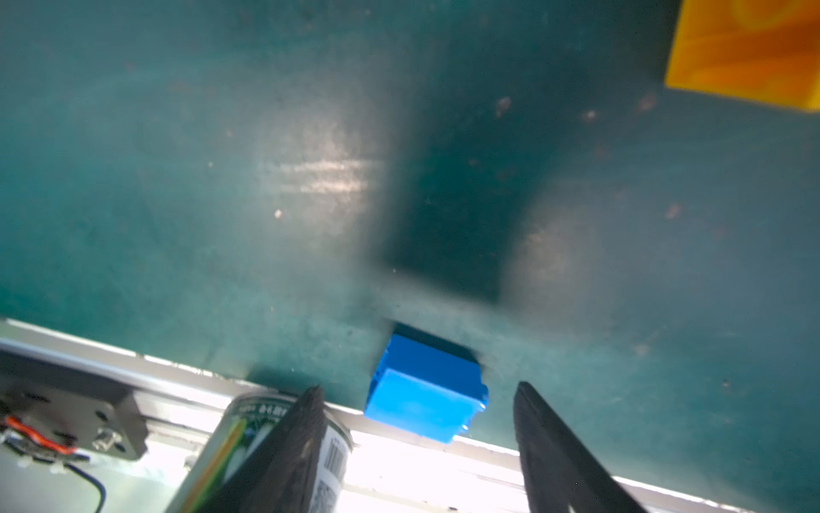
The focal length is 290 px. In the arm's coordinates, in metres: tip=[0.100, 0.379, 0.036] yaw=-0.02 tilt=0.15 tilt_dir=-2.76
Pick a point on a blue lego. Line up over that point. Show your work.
Blue lego: at (428, 394)
Going straight down, the gripper lands at: (413, 362)
Offset right in the picture ≈ 0.006 m
Offset up in the picture ≈ -0.011 m
Picture right, in the arm's axes = (cos(yaw), sin(yaw)) = (cos(-0.02), sin(-0.02)) = (1.000, -0.020)
Picture up, in the arm's axes = (-sin(yaw), cos(yaw)) = (0.020, 1.000)
Move = offset right * picture right + offset up * picture up = 0.006 * (1.000, -0.020) + (-0.011) * (0.020, 1.000) = (0.006, -0.011) m
Target = tip + move = (0.100, 0.379) + (0.006, -0.011) = (0.106, 0.368) m
Length of the move = sqrt(0.006^2 + (-0.011)^2) = 0.013 m
Lined up to begin with (within 0.02 m)? 0.013 < 0.02, so yes
